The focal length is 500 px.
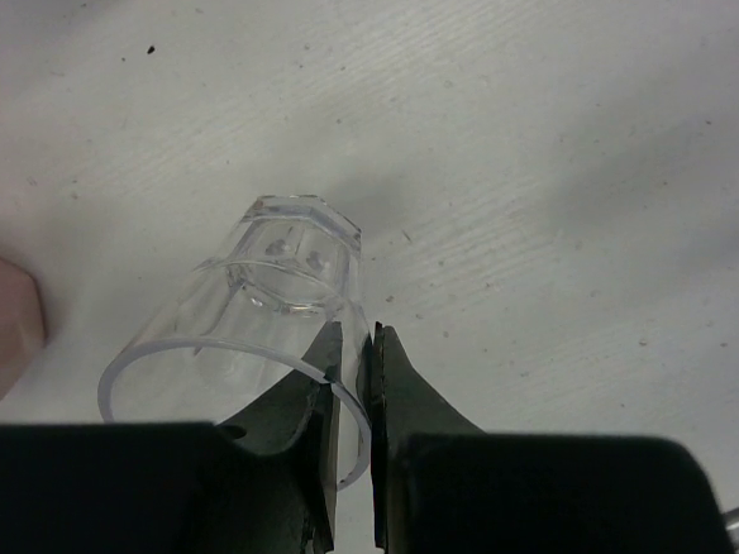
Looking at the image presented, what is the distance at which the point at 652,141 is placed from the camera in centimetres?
20.6

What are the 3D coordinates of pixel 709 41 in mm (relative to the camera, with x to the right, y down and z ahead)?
(138, -96, 195)

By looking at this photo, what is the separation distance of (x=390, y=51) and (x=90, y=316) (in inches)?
7.06

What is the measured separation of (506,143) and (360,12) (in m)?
0.079

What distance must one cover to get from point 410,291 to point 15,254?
0.178 m

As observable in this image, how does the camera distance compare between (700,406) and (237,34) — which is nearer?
(237,34)

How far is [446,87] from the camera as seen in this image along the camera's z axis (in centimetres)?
20.2

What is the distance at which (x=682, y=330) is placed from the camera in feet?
0.749

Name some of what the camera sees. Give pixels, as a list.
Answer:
- clear glass [276, 307]

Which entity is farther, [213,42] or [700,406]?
[700,406]

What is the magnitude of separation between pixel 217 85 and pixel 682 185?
8.00 inches

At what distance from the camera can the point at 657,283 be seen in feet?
0.730

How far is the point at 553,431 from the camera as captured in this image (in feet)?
0.799

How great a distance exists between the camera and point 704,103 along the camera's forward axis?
0.660ft

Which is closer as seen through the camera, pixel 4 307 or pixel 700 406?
pixel 4 307

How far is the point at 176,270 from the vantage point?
22.4cm

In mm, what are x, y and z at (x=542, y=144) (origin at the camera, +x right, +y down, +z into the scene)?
(73, -56, 207)

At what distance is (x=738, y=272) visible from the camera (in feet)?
0.723
